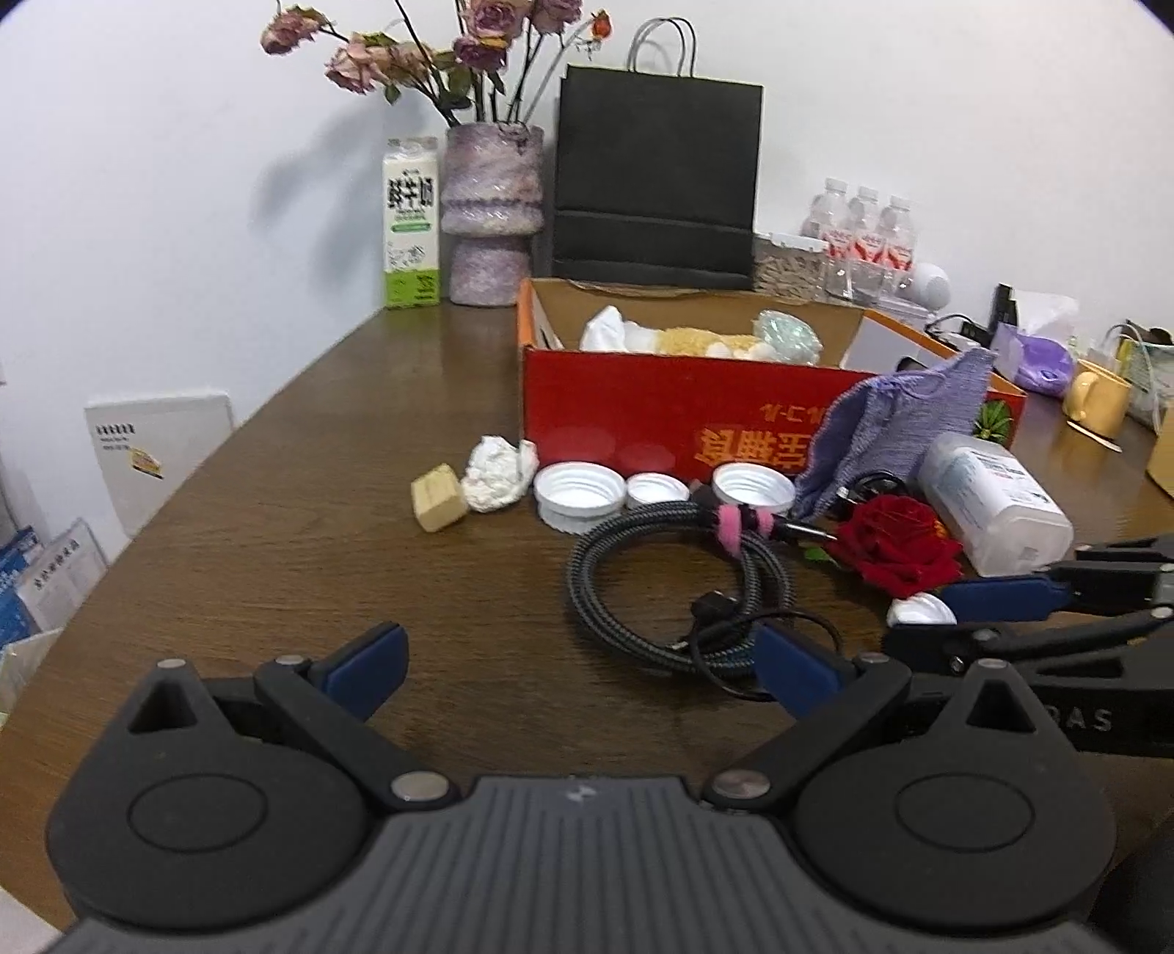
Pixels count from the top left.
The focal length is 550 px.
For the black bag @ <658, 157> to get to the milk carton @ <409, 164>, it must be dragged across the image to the left.
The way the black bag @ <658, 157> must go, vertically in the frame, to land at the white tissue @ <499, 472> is down.
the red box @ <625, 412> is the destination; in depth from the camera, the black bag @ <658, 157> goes closer
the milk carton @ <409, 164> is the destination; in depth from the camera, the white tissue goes farther
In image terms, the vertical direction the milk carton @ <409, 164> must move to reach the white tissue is down.
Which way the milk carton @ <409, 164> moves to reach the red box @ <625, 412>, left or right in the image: right.
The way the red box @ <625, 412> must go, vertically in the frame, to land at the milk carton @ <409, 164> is up.
